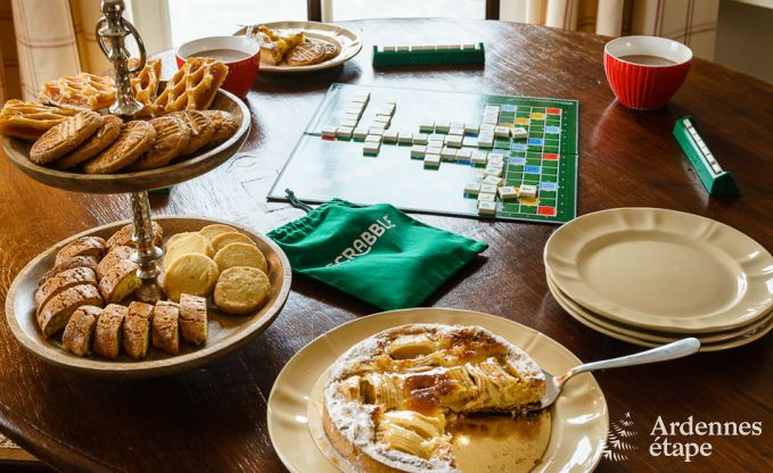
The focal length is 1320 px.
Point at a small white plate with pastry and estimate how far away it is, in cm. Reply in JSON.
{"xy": [302, 46], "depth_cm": 197.5}
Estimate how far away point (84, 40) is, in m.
2.495
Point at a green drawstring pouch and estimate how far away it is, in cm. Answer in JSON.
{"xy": [373, 252], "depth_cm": 155.2}
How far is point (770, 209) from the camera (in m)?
1.610
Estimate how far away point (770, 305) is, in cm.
141.5
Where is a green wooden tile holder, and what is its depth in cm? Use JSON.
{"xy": [428, 55], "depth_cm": 200.5}
